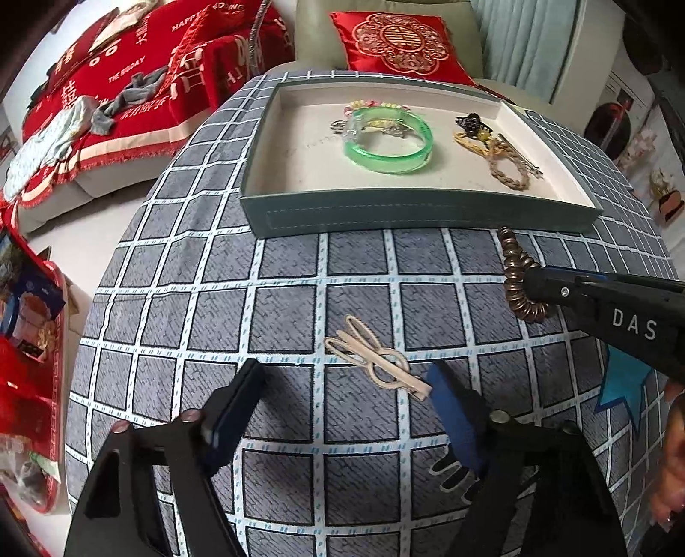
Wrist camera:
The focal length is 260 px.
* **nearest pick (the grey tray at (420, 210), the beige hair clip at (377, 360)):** beige hair clip
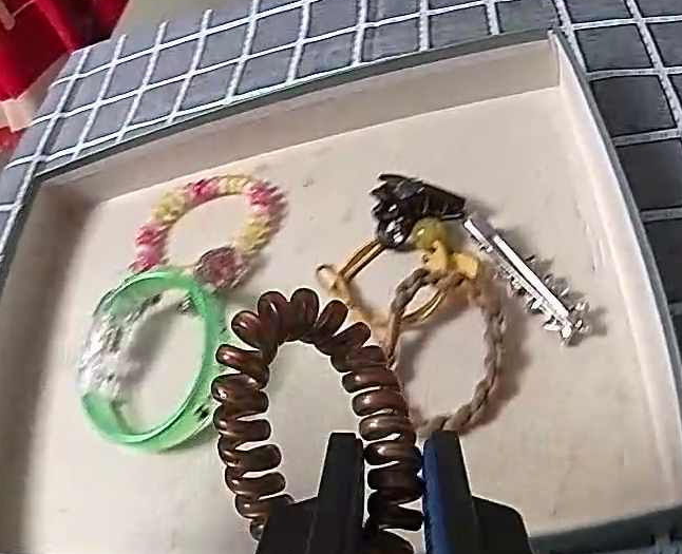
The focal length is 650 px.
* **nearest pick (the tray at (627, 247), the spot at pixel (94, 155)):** tray at (627, 247)
